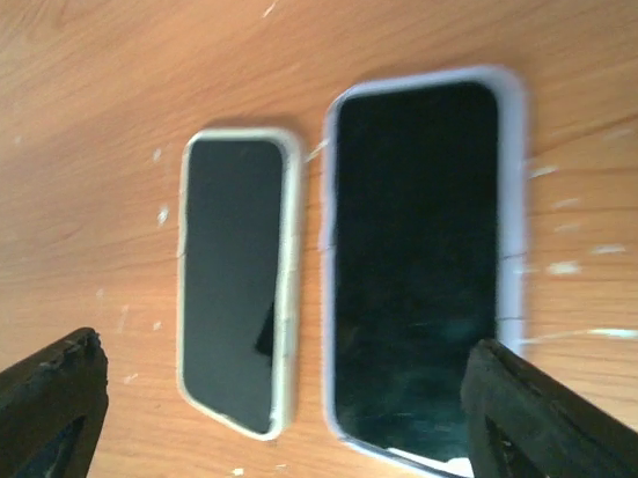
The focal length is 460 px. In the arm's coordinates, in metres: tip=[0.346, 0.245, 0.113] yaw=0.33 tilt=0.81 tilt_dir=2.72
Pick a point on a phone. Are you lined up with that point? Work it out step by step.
Phone: at (424, 228)
Spot straight below the gripper: (442, 290)
Error right in the picture ≈ -0.006 m
Error up in the picture ≈ 0.023 m
Picture right, in the arm's axes = (cos(yaw), sin(yaw)) = (cos(0.33), sin(0.33)) = (0.946, 0.324)
Picture up, in the arm's axes = (-sin(yaw), cos(yaw)) = (-0.324, 0.946)
Move = error right × picture right + error up × picture up = -0.006 × (0.946, 0.324) + 0.023 × (-0.324, 0.946) = (-0.013, 0.020) m
New position = tip + move = (0.346, 0.245) + (-0.013, 0.020) = (0.333, 0.265) m
Distance to move = √((-0.013)² + 0.020²) = 0.024 m
Lined up (within 0.02 m)? 0.024 ≥ 0.02, so no
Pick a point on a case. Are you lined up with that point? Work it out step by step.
Case: at (285, 139)
Spot straight below the gripper: (442, 290)
Error right in the picture ≈ -0.069 m
Error up in the picture ≈ 0.064 m
Picture right, in the arm's axes = (cos(yaw), sin(yaw)) = (cos(0.33), sin(0.33)) = (0.946, 0.324)
Picture up, in the arm's axes = (-sin(yaw), cos(yaw)) = (-0.324, 0.946)
Move = error right × picture right + error up × picture up = -0.069 × (0.946, 0.324) + 0.064 × (-0.324, 0.946) = (-0.086, 0.038) m
New position = tip + move = (0.346, 0.245) + (-0.086, 0.038) = (0.260, 0.283) m
Distance to move = √((-0.086)² + 0.038²) = 0.094 m
Lined up (within 0.02 m)? 0.094 ≥ 0.02, so no
